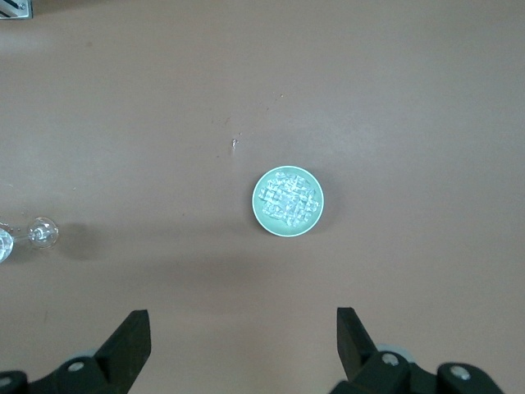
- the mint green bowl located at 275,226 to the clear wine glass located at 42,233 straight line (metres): 0.513
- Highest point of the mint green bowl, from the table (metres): 0.039
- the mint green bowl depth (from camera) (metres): 0.626
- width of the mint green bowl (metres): 0.137
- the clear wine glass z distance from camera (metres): 0.690
